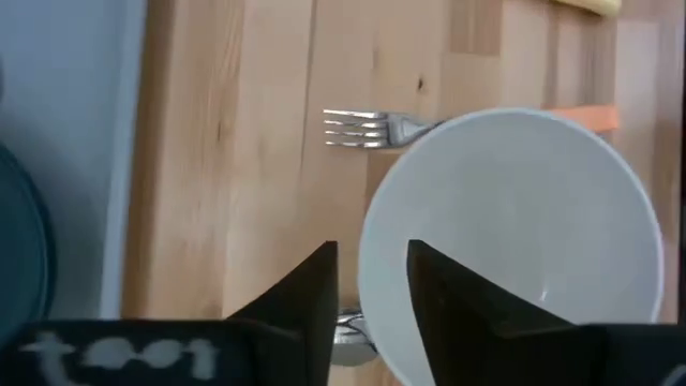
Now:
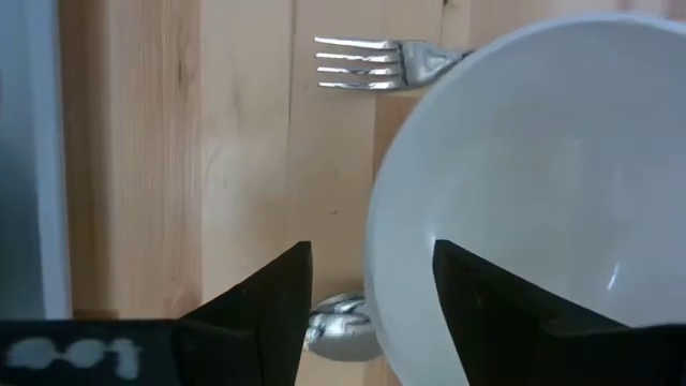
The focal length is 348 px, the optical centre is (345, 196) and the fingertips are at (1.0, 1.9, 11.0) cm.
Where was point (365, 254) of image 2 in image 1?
[359, 273]
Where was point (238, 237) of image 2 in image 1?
[255, 258]
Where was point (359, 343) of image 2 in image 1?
[352, 351]
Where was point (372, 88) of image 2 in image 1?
[365, 146]
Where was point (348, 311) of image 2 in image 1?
[344, 323]
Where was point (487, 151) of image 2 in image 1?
[451, 197]
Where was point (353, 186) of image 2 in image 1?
[347, 221]
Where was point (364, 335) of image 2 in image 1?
[356, 344]
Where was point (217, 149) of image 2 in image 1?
[242, 189]
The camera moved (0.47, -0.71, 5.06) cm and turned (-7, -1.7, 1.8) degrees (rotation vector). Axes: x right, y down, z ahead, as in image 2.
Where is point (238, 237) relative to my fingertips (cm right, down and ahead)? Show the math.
Match in image 1: (255, 258)
Lens distortion: small
Corrected for the turn = (255, 258) rotated by (7, 1.7, -1.8) degrees = (268, 217)
Shift in x = 268 - 238 = 30 px
Pixels from centre = 268 - 345 = -77 px
Depth = (focal length · move right - pixels from centre · move ahead) / shift = (348 · 0.47 - (-77) · 5.06) / 30 = (163.56 - (-389.62)) / 30 = 553.18 / 30 = 18.4 cm
Right of the camera = (x - centre x) · depth / focal length = (238 - 345) · 18.4 / 348 = -5.7 cm
Down from the camera = (y - centre y) · depth / focal length = (237 - 196) · 18.4 / 348 = 2.2 cm
Offset = (right, down, depth) - fingertips = (-5.7, 2.2, 18.4) - (1.0, 1.9, 11.0) = (-6.7, 0.3, 7.4) cm
Is that point where the fingertips would close? no
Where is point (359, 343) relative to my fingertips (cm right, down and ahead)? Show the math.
Match in image 1: (352, 351)
Lens distortion: small
Corrected for the turn = (352, 351) rotated by (7, 1.7, -1.8) degrees = (366, 302)
Shift in y = 302 - 343 = -41 px
Pixels from centre = 302 - 196 = 106 px
Depth = (focal length · move down - pixels from centre · move ahead) / shift = (348 · (-0.71) - 106 · 5.06) / (-41) = (-247.08 - 536.36) / (-41) = -783.44 / (-41) = 19.1 cm
Right of the camera = (x - centre x) · depth / focal length = (359 - 345) · 19.1 / 348 = 0.8 cm
Down from the camera = (y - centre y) · depth / focal length = (343 - 196) · 19.1 / 348 = 8.1 cm
Offset = (right, down, depth) - fingertips = (0.8, 8.1, 19.1) - (1.0, 1.9, 11.0) = (-0.2, 6.2, 8.1) cm
Is that point where the fingertips would close? no
